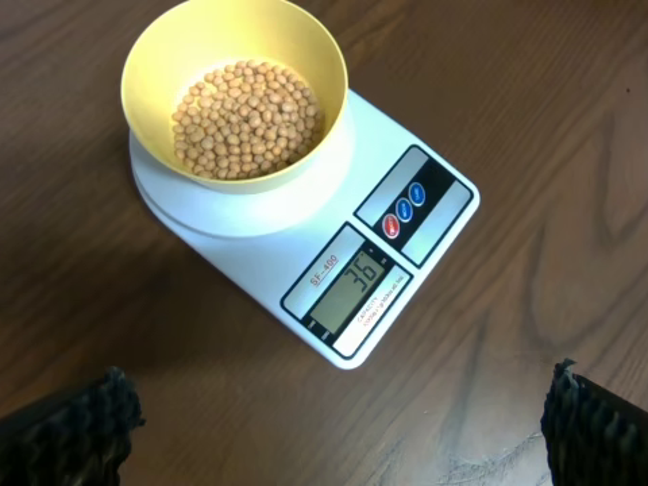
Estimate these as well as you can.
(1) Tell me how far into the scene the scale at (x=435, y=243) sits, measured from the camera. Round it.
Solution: In this image, the depth of the scale at (x=435, y=243) is roughly 11 inches.
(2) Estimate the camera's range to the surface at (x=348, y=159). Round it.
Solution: In this image, the depth of the surface at (x=348, y=159) is roughly 11 inches.
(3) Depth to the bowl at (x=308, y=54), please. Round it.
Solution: The distance from the camera to the bowl at (x=308, y=54) is 10 inches.
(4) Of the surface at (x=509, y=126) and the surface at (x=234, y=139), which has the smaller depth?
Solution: Between the surface at (x=509, y=126) and the surface at (x=234, y=139), the one more in the foreground is the surface at (x=234, y=139).
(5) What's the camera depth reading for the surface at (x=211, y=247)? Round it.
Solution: The surface at (x=211, y=247) sits 11 inches from the camera.
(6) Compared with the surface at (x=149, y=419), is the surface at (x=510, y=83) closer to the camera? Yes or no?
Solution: no
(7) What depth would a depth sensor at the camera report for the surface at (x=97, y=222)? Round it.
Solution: The estimated depth of the surface at (x=97, y=222) from the camera is 12 inches.
